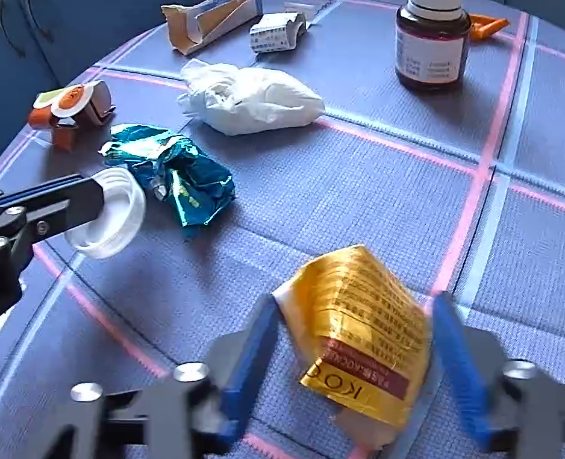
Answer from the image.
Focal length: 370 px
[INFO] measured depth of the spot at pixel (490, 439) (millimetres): 56
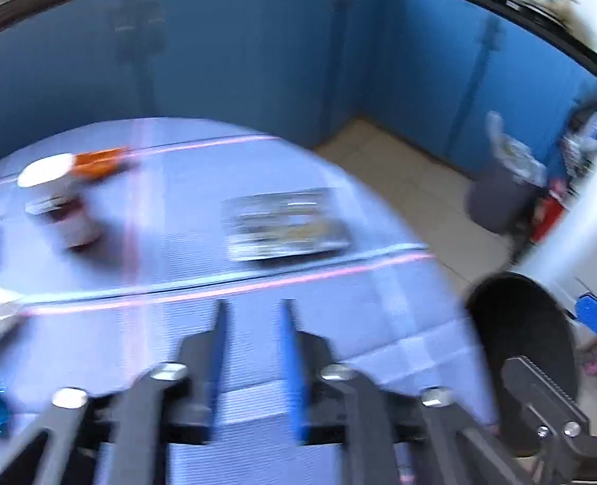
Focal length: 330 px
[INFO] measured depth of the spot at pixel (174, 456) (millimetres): 141
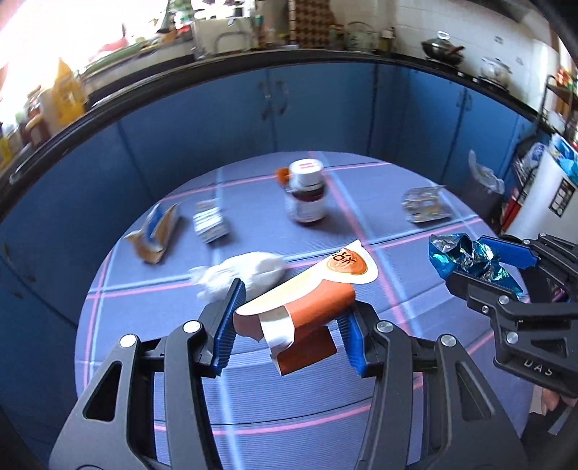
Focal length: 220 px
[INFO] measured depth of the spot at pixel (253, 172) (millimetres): 343
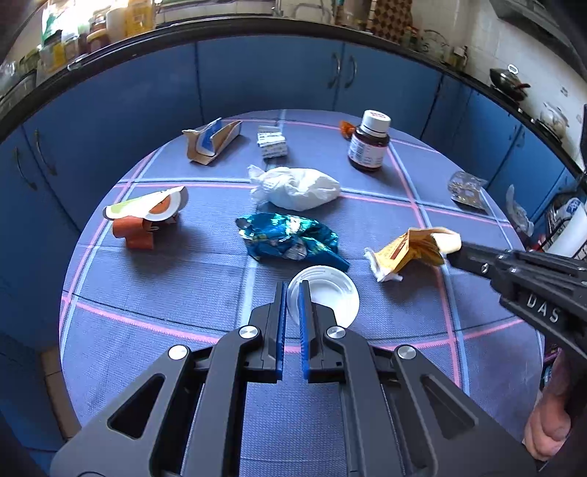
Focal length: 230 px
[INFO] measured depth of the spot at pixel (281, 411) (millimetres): 107
